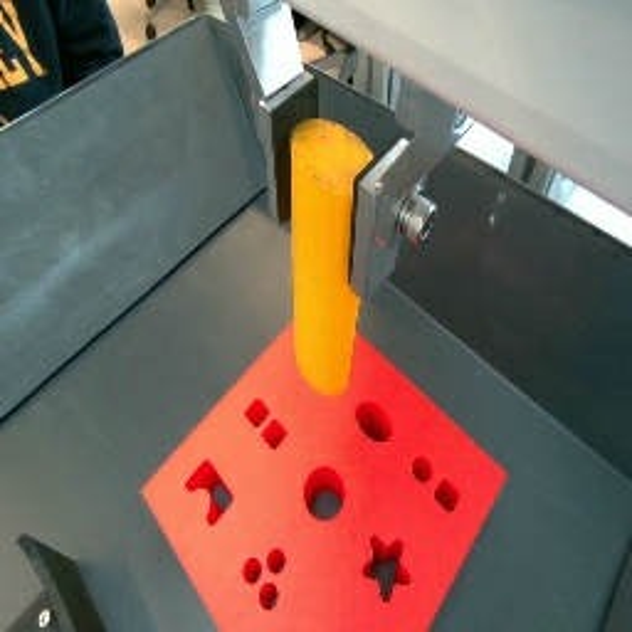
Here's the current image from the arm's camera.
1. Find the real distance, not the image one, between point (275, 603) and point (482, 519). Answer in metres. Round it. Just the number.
0.18
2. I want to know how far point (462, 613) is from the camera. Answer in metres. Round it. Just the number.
0.33
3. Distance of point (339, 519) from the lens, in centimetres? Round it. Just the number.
32
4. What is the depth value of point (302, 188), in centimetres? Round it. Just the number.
13
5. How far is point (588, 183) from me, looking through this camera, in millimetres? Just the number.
62
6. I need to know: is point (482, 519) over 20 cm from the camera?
Yep
